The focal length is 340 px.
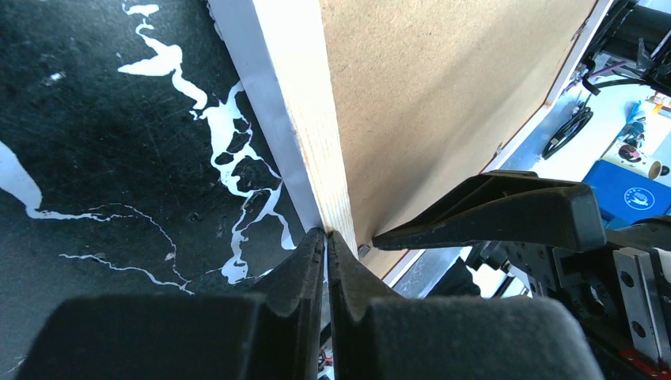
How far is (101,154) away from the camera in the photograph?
0.077 metres

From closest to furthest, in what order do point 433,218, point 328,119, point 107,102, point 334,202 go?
point 107,102
point 328,119
point 334,202
point 433,218

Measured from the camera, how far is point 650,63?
1.425 ft

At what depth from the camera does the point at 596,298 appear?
6.71 inches

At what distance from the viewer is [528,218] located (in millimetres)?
136

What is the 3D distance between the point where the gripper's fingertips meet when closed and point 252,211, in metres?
0.035

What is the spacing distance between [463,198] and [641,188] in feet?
9.481

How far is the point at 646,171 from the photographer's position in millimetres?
2354

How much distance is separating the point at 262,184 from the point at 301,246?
0.027m

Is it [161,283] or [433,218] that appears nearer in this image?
[161,283]

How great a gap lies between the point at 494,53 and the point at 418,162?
0.075m

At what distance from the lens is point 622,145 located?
2.481 m

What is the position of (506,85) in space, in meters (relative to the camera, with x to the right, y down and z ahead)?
(0.127, -0.077, 0.244)

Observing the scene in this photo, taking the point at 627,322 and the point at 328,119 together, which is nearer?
the point at 328,119

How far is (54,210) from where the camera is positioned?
0.252 ft

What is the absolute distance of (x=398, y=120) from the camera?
0.155m

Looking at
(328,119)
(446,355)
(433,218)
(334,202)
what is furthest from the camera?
(433,218)

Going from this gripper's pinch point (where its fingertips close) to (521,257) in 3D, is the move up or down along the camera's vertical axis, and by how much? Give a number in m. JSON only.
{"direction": "down", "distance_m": 0.020}

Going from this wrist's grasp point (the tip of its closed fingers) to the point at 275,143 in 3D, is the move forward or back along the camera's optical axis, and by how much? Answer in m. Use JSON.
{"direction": "back", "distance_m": 0.040}

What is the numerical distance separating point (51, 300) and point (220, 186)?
0.176ft

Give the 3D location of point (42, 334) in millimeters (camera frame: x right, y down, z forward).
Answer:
(-27, 13, 31)

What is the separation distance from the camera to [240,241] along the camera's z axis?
0.136 m

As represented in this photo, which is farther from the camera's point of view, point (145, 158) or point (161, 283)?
point (161, 283)

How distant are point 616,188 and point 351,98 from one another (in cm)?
292.0

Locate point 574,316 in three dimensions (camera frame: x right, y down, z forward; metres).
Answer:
(0.126, 0.063, 0.173)

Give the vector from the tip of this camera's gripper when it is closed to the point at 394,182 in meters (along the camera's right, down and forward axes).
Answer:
(0.039, -0.024, 0.043)

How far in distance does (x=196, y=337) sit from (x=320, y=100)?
7.7 centimetres
